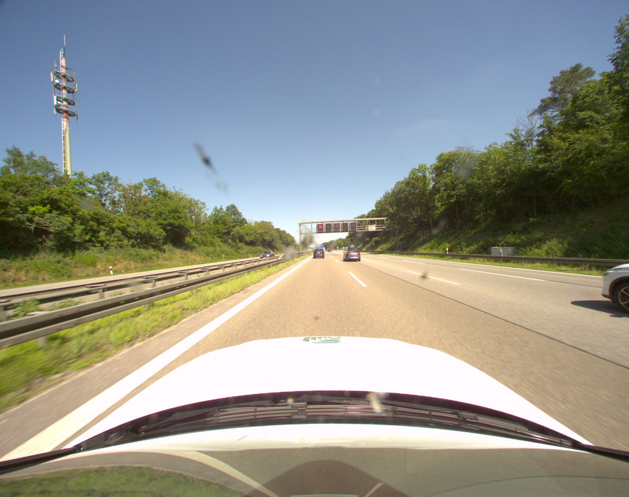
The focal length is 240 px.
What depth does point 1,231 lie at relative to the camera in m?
22.8

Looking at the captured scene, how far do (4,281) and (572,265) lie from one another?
42.2 metres

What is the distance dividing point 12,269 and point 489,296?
3429 cm

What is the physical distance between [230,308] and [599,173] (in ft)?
88.7

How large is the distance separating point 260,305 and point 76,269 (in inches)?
1208

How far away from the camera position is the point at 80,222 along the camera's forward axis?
29.3 m

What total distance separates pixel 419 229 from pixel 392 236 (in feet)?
56.5

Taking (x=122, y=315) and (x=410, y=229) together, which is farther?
(x=410, y=229)

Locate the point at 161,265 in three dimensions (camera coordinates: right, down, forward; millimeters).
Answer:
(-24876, 2890, 37334)

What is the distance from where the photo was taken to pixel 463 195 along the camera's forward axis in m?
38.3

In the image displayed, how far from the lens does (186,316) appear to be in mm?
5375

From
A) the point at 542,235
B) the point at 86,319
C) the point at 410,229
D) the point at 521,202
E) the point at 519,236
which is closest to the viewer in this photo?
the point at 86,319

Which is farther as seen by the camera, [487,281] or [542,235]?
[542,235]

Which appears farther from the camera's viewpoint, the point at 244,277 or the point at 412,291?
the point at 244,277

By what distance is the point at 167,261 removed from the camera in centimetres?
3977

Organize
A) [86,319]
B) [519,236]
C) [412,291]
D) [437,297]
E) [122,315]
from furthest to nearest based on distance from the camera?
[519,236]
[412,291]
[437,297]
[122,315]
[86,319]

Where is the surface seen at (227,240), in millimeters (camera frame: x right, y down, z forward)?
(-29596, -2165, 76106)

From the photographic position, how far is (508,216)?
96.3 ft

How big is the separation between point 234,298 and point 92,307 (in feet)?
12.8

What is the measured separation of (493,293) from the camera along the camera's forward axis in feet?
24.0

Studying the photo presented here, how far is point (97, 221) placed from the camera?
3300 centimetres

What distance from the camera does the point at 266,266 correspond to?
678 inches

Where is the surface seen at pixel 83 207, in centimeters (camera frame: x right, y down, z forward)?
(-3233, -534, 3231)
